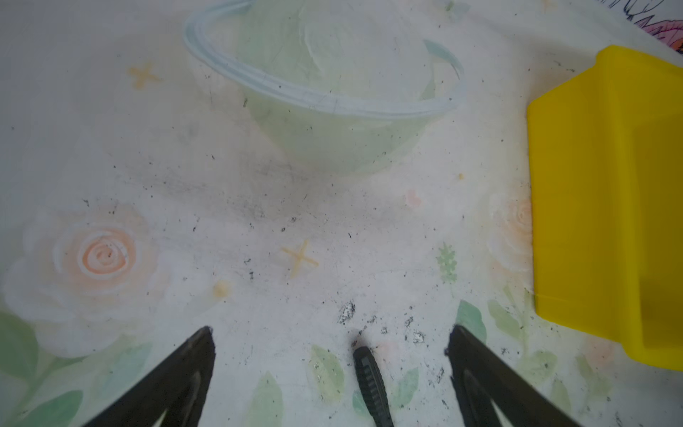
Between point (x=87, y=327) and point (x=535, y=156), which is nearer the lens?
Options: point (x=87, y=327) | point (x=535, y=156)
point (x=87, y=327)
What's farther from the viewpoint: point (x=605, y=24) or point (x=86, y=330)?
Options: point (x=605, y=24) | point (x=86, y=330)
point (x=605, y=24)
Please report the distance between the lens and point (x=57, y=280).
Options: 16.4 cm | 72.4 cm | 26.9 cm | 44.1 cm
16.4 cm
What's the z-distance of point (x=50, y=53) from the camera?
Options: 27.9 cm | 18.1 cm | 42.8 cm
18.1 cm
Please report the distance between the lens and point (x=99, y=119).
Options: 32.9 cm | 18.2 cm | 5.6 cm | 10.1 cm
18.2 cm
